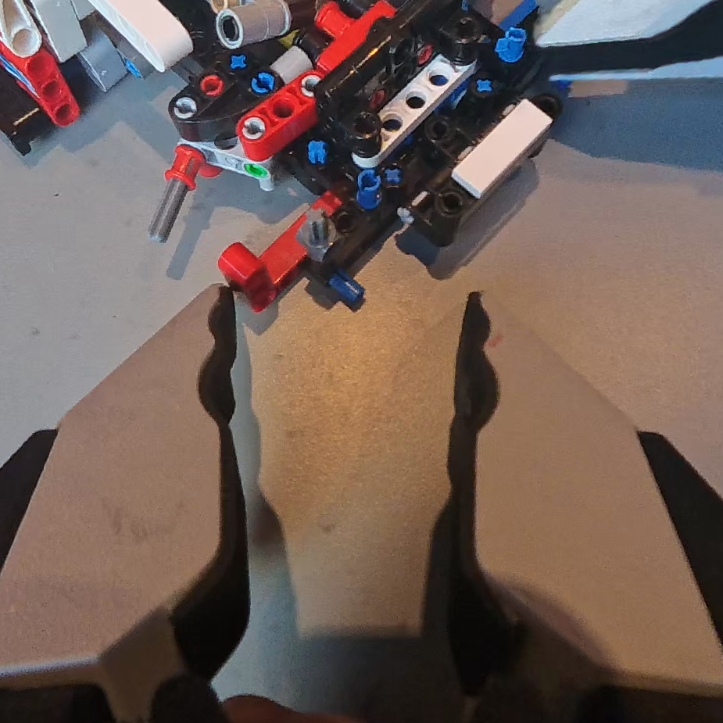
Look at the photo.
Input: What distance separates the spot at (638,508) from the camera?
Options: 2 centimeters | 8 centimeters | 1 centimeter | 4 centimeters
Output: 8 centimeters
Input: Compare the spot at (297,609) with the spot at (145,429): which one is closer to the camera?
Options: the spot at (297,609) | the spot at (145,429)
Output: the spot at (145,429)
Input: Would the spot at (23,137) be more than 10 centimeters from the camera in this shot?
Options: Yes | No
Output: Yes
